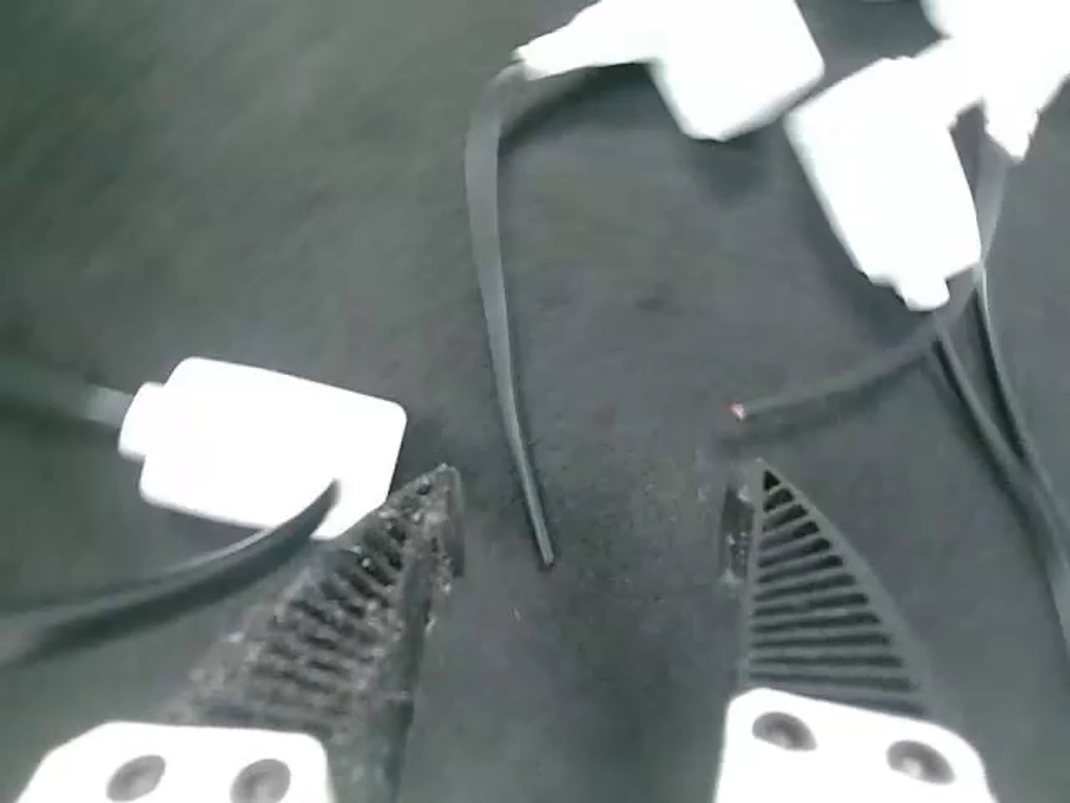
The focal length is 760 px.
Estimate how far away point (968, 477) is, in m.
0.224
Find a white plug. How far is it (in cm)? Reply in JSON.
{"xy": [239, 444], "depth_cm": 17.9}
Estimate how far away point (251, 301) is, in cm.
18.4
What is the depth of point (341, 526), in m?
0.183
